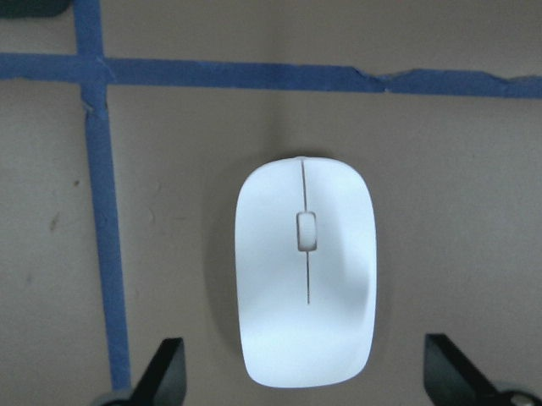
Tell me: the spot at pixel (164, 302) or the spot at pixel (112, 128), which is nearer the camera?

the spot at pixel (112, 128)

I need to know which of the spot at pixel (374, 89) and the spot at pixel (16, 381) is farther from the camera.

the spot at pixel (16, 381)

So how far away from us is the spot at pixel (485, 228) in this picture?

18.1 cm

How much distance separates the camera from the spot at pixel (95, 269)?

17.9 cm

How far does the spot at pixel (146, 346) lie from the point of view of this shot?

19.3 cm

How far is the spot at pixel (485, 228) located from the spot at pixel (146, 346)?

17.0 cm

